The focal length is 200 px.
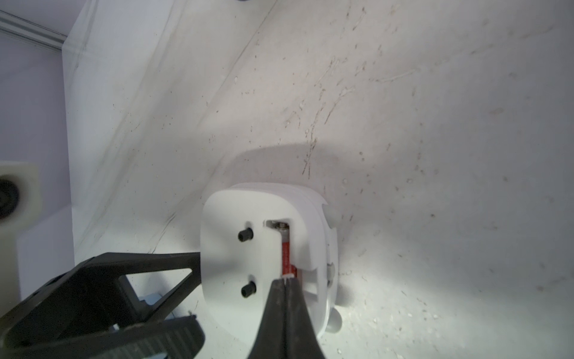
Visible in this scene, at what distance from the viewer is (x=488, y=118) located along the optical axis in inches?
3.61

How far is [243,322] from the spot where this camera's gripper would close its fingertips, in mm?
50

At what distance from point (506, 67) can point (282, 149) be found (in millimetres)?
120

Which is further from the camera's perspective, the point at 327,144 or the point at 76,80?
the point at 76,80

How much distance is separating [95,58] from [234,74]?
1.233 feet

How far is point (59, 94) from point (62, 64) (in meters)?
0.07

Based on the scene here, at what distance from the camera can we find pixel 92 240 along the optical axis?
0.40m

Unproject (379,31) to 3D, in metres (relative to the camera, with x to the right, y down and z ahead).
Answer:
(0.055, -0.077, 0.115)

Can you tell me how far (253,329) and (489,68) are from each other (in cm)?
17.3

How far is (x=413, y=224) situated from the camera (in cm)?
10.8

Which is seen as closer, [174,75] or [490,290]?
[490,290]

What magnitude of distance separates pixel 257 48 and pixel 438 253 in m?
0.18

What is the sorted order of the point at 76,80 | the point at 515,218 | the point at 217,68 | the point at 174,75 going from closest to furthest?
the point at 515,218 → the point at 217,68 → the point at 174,75 → the point at 76,80

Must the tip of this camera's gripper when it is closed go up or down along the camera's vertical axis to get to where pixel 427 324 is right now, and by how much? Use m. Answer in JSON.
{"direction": "down", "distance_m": 0.023}

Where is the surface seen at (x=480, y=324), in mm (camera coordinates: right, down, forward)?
(93, 65, 95)

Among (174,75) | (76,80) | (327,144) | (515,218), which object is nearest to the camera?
(515,218)

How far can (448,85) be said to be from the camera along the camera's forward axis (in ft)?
0.33

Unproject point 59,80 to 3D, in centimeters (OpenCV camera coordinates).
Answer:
(-55.7, -22.1, 49.7)

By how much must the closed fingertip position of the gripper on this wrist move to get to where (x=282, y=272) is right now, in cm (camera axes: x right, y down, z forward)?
(-0.1, -0.3, 1.0)

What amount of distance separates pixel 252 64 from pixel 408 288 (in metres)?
0.18

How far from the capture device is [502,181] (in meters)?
0.09

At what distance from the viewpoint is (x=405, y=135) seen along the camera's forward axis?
0.11 metres

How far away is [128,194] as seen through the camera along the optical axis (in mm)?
301

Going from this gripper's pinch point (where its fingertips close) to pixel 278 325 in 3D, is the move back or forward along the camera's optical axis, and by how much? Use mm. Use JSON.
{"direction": "back", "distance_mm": 29}

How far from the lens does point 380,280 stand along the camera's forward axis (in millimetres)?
118

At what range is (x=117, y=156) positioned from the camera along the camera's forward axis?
321 millimetres

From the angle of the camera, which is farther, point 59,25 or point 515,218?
point 59,25
